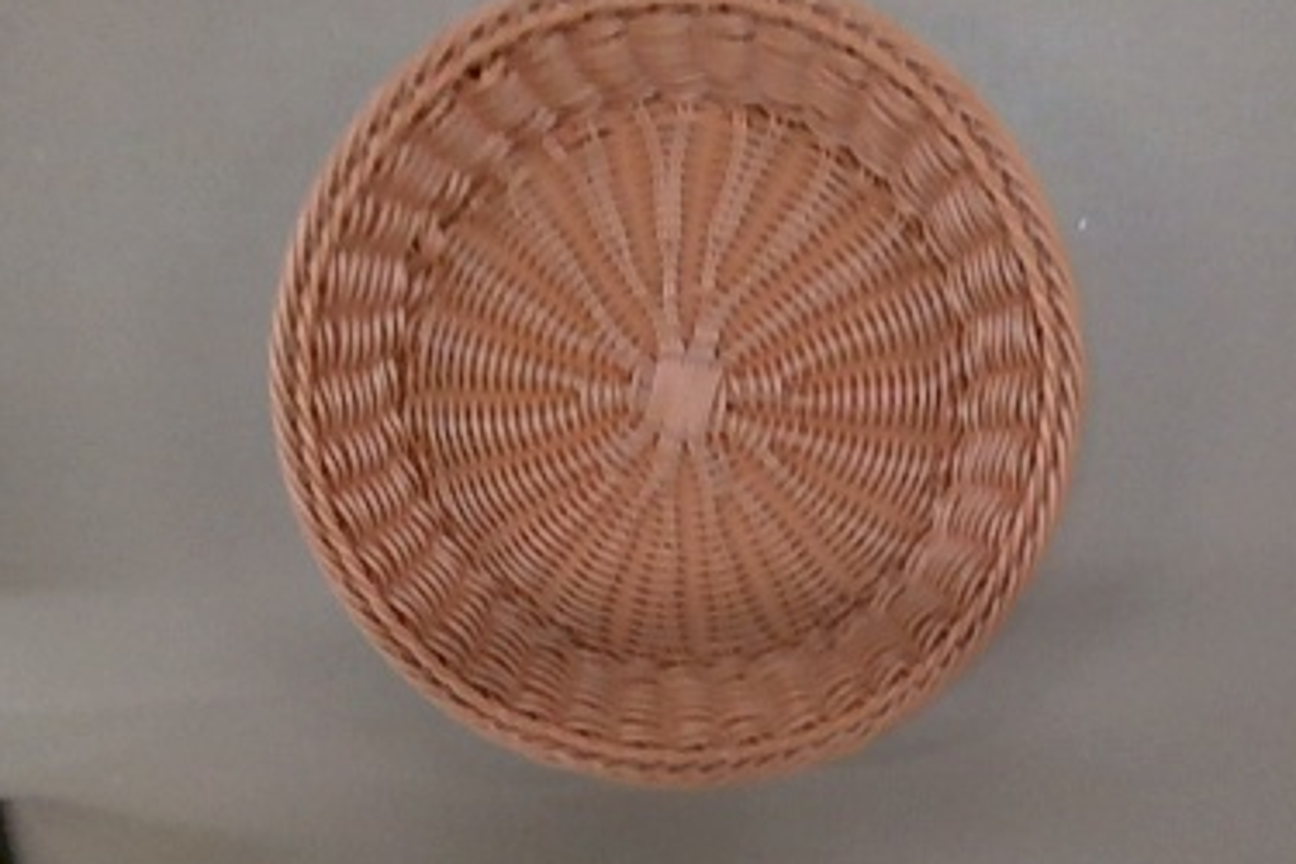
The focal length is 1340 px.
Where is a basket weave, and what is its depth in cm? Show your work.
Pixel: (682, 364)
Edges: (274, 373), (1080, 373)
Size in pixels = 1080 - 274 = 806 px
Physical size: about 28.9 cm
Depth = focal length * physical size / size in pixels = 1340 * 28.9 / 806 = 48.0 cm
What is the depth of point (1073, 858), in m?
0.574
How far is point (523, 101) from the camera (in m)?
0.488
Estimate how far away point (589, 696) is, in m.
0.530
